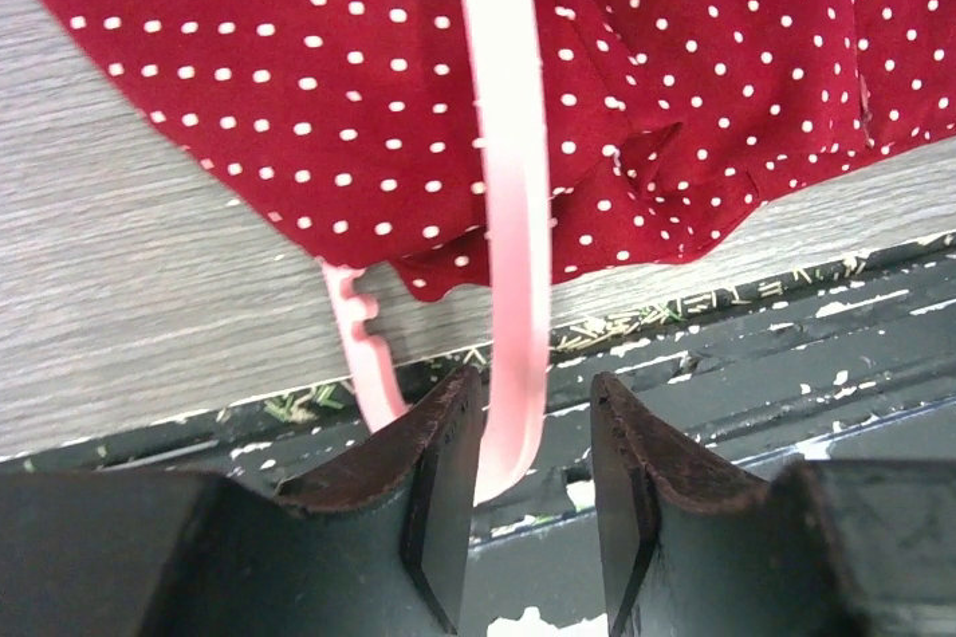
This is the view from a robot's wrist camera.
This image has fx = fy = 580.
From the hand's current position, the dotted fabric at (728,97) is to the right.
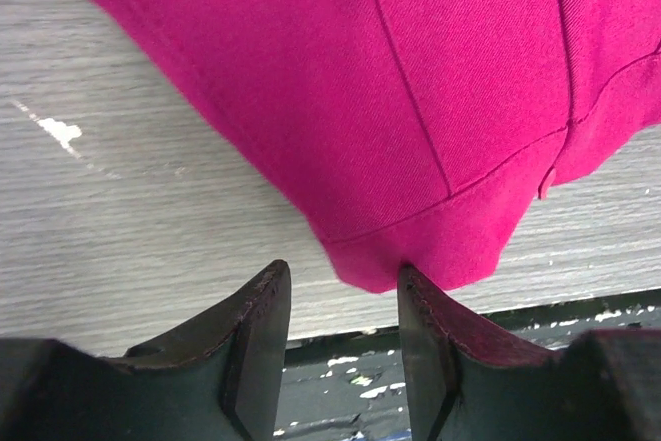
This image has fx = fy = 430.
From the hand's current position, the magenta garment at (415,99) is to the right.
